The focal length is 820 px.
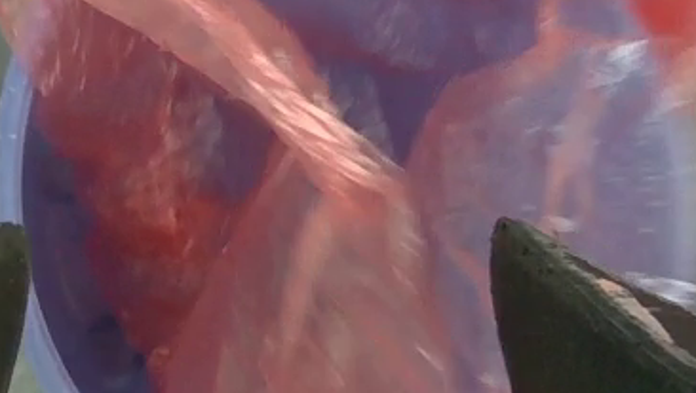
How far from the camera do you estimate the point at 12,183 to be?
21.0 centimetres

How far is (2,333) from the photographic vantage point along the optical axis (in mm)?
131

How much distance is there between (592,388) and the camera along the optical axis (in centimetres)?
10.6

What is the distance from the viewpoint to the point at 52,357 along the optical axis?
21.3 cm

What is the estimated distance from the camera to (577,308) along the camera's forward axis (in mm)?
110
